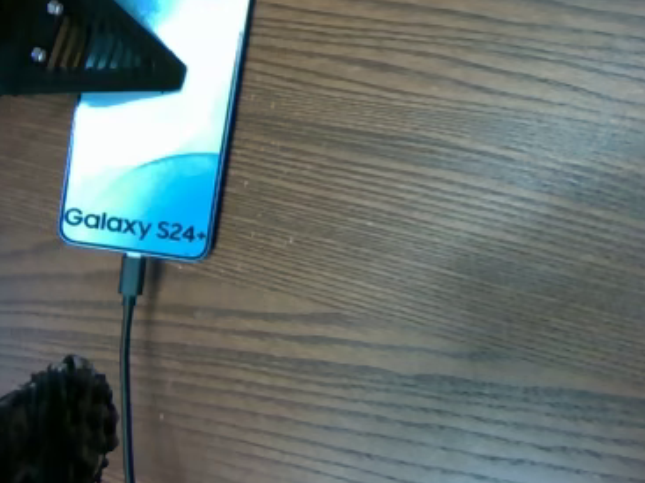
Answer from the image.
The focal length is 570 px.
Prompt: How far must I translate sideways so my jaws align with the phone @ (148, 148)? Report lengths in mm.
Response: 129 to the left

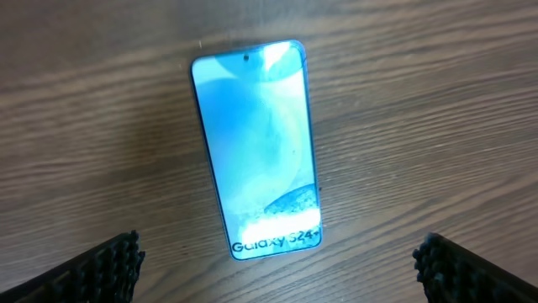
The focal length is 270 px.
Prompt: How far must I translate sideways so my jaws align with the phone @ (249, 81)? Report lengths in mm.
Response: 13 to the left

